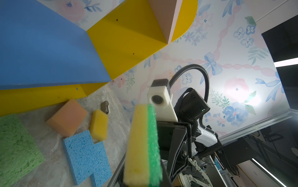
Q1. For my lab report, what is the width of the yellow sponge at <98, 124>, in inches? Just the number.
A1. 2.8

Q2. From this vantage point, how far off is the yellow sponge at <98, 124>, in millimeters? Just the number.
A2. 416

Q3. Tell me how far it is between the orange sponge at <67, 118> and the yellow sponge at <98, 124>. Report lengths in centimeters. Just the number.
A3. 12.5

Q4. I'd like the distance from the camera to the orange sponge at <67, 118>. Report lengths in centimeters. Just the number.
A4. 30.9

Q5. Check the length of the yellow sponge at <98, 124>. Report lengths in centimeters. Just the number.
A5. 12.1

